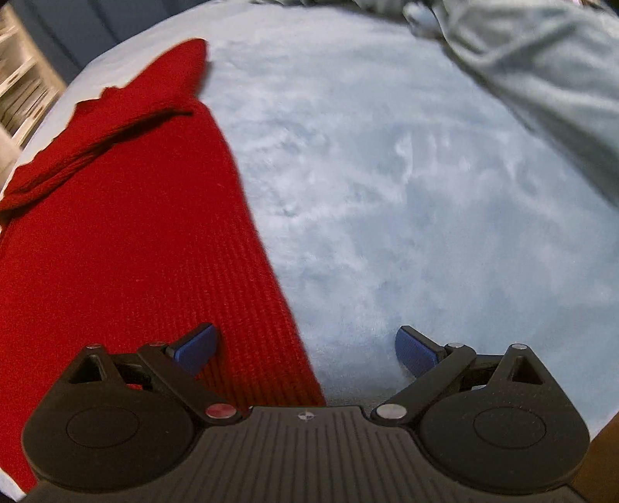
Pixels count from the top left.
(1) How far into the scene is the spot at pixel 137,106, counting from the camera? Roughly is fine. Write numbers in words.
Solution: twenty-nine centimetres
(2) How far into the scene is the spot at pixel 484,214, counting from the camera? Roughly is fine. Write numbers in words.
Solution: eighteen centimetres
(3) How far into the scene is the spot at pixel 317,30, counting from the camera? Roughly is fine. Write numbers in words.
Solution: thirty-eight centimetres
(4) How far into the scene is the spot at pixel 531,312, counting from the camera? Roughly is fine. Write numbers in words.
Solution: fourteen centimetres
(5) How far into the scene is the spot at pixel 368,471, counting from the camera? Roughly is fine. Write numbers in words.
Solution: four centimetres
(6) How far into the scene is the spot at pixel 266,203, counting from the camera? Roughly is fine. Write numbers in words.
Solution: twenty-one centimetres
